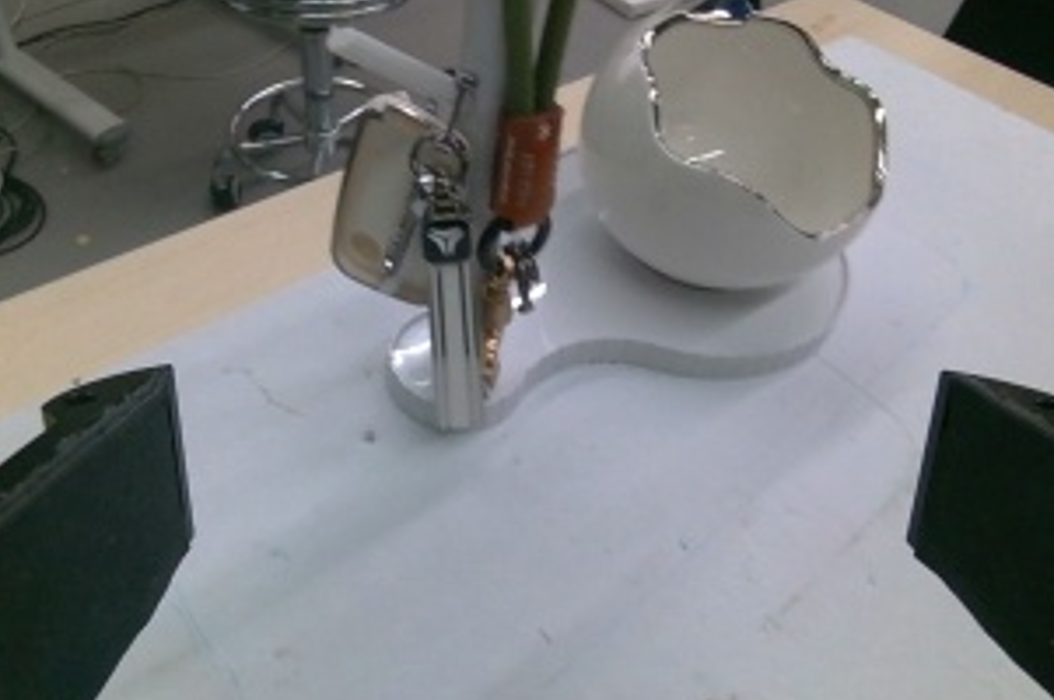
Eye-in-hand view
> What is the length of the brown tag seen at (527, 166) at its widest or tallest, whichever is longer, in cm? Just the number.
3.3
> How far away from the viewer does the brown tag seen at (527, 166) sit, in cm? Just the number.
22.2
